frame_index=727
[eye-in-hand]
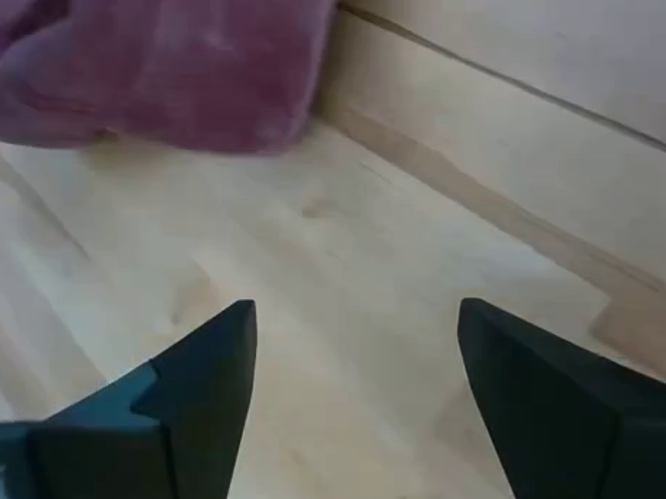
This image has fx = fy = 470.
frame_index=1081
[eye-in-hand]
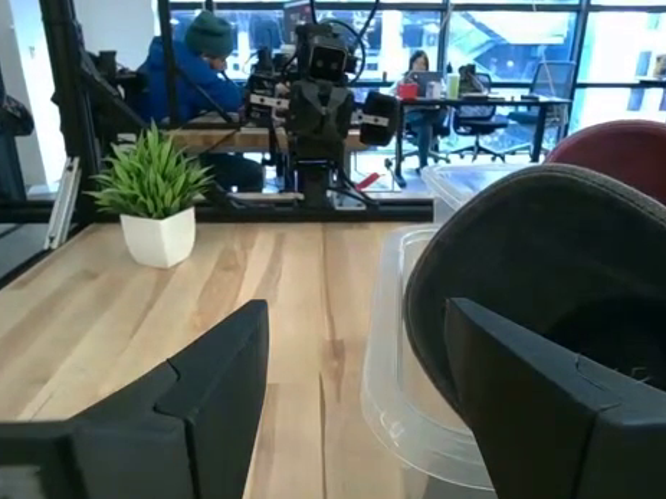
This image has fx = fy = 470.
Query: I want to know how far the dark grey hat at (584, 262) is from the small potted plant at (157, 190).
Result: ~491 mm
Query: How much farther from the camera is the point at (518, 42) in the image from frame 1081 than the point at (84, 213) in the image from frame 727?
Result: 4233 mm
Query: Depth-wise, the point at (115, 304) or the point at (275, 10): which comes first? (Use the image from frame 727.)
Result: the point at (275, 10)
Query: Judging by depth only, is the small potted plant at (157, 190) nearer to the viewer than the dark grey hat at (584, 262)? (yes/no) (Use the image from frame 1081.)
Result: no
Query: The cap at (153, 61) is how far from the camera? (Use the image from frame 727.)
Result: ~169 mm
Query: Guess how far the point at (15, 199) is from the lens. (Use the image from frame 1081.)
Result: ~789 mm
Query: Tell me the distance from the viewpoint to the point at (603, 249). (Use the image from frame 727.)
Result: ~147 mm
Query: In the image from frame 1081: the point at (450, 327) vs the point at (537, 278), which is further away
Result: the point at (537, 278)
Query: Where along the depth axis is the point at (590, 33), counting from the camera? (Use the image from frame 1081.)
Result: ~4484 mm
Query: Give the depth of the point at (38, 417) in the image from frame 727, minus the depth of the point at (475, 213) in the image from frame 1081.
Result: 88 mm
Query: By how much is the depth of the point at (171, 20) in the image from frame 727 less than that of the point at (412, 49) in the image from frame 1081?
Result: 4392 mm
